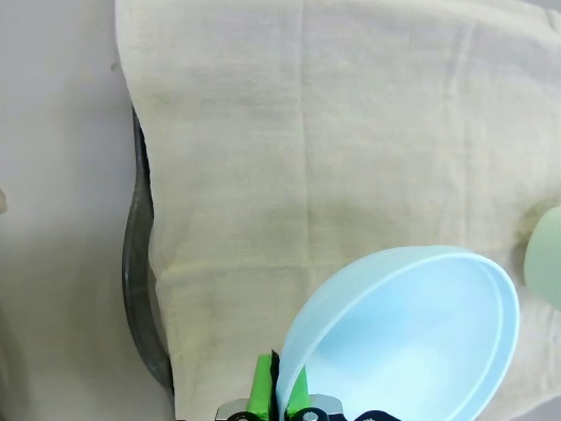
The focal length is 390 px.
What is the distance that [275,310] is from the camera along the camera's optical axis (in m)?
0.197

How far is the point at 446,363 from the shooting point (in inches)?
6.76

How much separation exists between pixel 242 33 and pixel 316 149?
69 millimetres

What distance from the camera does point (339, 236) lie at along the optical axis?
20.2 centimetres

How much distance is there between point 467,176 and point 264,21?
0.490ft

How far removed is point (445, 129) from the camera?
0.219 meters

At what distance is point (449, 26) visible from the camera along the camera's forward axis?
8.31 inches

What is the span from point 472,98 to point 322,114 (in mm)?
108

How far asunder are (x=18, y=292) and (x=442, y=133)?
26.0cm

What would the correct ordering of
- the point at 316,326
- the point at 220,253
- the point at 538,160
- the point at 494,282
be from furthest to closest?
the point at 538,160 > the point at 220,253 > the point at 494,282 > the point at 316,326

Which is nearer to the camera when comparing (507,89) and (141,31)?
(141,31)

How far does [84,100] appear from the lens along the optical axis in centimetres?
16.8

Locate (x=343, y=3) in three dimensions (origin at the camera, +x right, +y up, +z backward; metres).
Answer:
(0.035, 0.113, -0.189)

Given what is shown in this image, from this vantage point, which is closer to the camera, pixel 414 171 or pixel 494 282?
pixel 494 282

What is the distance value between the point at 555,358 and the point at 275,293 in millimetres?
269

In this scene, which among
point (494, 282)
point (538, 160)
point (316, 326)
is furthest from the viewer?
point (538, 160)

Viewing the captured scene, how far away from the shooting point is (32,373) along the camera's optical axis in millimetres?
182

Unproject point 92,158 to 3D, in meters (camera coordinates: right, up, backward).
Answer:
(-0.092, 0.027, -0.174)

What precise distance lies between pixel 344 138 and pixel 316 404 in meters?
0.134

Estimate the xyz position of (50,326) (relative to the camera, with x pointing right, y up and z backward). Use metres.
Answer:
(-0.127, -0.063, -0.182)

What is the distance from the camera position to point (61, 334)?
184mm

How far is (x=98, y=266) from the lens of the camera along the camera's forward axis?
0.184 meters

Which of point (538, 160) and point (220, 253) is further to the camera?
point (538, 160)
